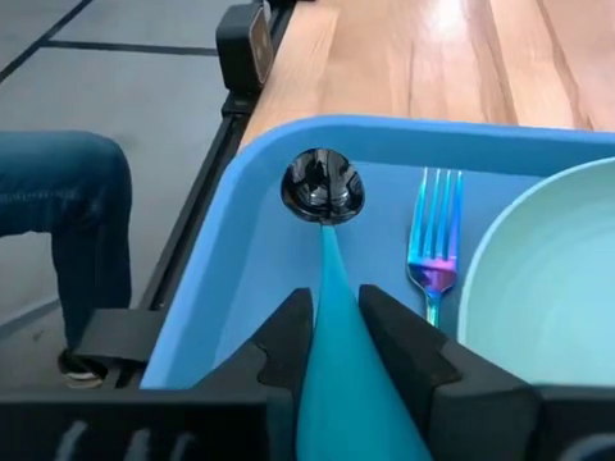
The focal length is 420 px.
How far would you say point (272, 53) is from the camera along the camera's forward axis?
0.34 metres

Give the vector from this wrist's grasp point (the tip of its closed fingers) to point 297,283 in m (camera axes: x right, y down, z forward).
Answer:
(-0.011, 0.009, 0.104)

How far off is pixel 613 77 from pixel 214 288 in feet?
1.09

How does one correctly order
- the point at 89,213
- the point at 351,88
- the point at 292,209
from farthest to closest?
the point at 89,213 → the point at 351,88 → the point at 292,209

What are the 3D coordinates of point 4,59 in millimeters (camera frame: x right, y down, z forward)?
(-1436, -810, 1880)

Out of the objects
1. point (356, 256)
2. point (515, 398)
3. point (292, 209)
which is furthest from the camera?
point (356, 256)

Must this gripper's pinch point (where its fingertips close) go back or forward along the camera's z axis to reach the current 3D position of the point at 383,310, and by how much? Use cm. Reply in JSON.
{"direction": "back", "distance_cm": 2.1}

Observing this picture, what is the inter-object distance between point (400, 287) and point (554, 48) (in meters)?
0.28

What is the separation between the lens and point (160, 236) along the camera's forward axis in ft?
3.84

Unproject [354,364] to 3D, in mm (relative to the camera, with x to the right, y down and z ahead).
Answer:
(9, 25, 77)

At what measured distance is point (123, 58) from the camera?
1831 millimetres

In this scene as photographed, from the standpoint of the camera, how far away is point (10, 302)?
1.06 meters

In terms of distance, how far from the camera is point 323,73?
0.35 meters

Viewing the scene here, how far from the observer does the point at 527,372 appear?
16.7 centimetres

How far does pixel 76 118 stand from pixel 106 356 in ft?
5.45

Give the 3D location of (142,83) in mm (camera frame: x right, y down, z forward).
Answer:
(-685, -609, 1683)

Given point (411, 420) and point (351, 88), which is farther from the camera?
point (351, 88)

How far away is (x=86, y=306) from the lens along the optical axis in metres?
0.71

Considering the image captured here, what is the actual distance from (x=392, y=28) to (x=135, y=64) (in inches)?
67.60

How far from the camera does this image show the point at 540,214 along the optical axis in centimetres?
20.6

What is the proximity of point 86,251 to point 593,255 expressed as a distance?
2.177 feet

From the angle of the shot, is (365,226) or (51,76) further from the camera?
(51,76)

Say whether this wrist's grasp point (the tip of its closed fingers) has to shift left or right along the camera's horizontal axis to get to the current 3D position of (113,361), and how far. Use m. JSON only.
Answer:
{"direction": "left", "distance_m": 0.098}

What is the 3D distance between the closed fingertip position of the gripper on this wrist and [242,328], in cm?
10.0

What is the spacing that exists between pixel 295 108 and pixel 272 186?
8.9 cm

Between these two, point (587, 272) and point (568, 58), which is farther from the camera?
point (568, 58)

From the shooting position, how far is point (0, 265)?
3.769 ft
